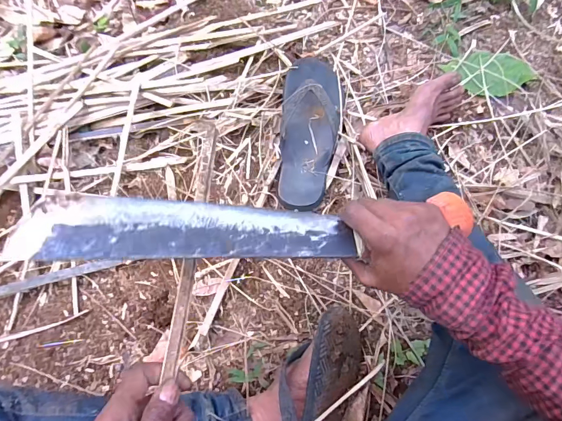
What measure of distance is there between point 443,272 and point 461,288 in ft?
0.066

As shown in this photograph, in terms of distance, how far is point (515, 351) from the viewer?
0.901ft

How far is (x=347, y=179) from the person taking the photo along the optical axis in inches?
25.02

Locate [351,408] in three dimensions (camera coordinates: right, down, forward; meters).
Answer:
(0.095, 0.264, 0.492)

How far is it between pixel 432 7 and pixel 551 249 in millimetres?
559

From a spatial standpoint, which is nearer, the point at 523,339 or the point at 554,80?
the point at 523,339

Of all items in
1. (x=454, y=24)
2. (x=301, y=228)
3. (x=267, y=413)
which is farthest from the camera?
(x=454, y=24)

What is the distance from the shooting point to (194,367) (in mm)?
546

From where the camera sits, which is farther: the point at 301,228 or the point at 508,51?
the point at 508,51

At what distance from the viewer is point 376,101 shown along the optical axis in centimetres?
67.5

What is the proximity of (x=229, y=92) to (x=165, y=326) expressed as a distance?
0.410 meters

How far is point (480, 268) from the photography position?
0.299 metres

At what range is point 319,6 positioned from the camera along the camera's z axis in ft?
2.656

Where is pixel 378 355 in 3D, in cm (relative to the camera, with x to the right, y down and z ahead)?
(14.3, 21.2, 53.6)

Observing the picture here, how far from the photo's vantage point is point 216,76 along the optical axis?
68.4 centimetres

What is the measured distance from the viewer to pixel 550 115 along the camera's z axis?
68.4cm

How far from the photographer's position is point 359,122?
666 mm

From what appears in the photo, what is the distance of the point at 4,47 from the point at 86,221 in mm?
810

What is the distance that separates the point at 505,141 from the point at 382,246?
524 mm

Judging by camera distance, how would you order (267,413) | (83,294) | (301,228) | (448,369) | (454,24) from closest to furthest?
(301,228)
(448,369)
(267,413)
(83,294)
(454,24)

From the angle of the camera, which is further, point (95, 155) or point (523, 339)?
point (95, 155)

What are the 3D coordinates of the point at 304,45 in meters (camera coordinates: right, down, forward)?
(0.051, -0.344, 0.771)

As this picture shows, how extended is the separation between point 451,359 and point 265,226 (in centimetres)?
26.3
